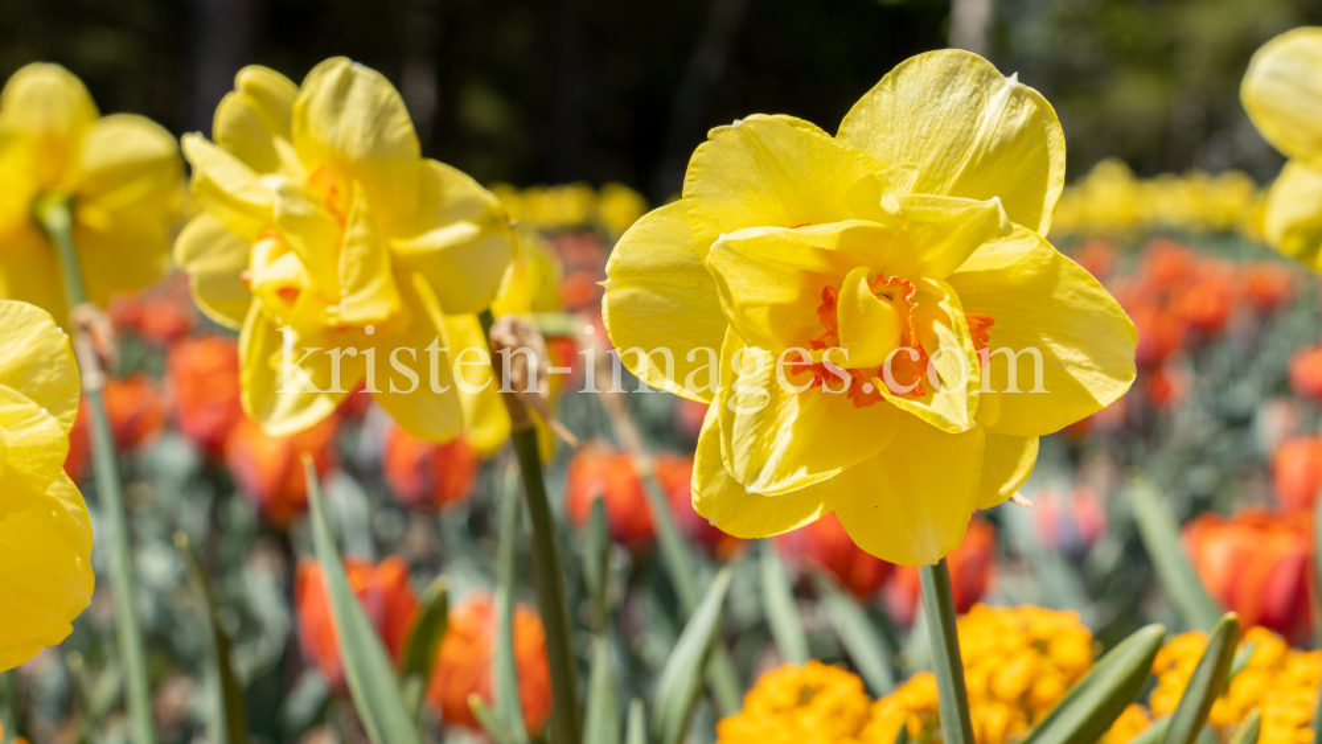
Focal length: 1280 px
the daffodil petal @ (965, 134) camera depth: 22.4 cm
